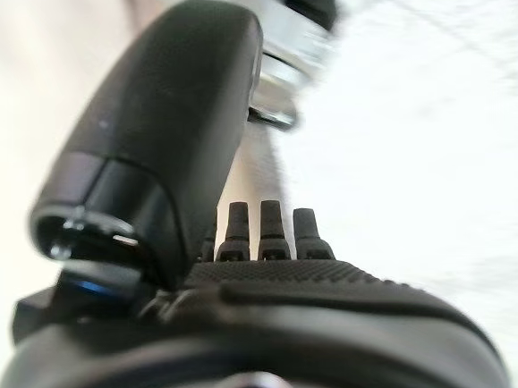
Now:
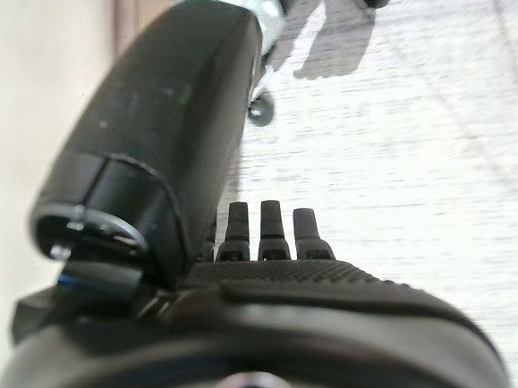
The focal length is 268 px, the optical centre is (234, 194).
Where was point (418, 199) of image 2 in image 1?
[471, 159]
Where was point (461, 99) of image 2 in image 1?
[484, 47]
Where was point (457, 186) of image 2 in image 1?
[508, 133]
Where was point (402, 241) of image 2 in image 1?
[467, 205]
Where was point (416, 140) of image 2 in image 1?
[451, 101]
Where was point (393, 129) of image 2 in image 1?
[423, 97]
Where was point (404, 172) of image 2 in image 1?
[448, 136]
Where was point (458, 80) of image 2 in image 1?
[475, 29]
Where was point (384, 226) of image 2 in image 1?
[443, 195]
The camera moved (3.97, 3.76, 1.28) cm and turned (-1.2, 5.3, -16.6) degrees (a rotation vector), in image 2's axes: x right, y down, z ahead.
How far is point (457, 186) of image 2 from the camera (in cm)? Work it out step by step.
In image 1: (508, 133)
Lens distortion: small
With the camera's turn undone = (508, 133) rotated by (1.2, -5.3, 16.6) degrees = (468, 204)
Parallax in y = 204 − 186 = 18 px
Pixels from centre = 204 − 194 = 10 px
Depth = (focal length × move down − pixels from centre × move ahead) / parallax = (268 × 3.76 − 10 × 1.28) / 18 = (1007.68 − 12.8) / 18 = 994.88 / 18 = 55.3 cm
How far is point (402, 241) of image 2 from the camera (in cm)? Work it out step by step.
In image 1: (467, 205)
Lens distortion: small
With the camera's turn undone = (467, 205) rotated by (1.2, -5.3, 16.6) degrees = (415, 257)
Parallax in y = 257 − 241 = 16 px
Pixels from centre = 257 − 194 = 63 px
Depth = (focal length × move down − pixels from centre × move ahead) / parallax = (268 × 3.76 − 63 × 1.28) / 16 = (1007.68 − 80.64) / 16 = 927.04 / 16 = 57.9 cm
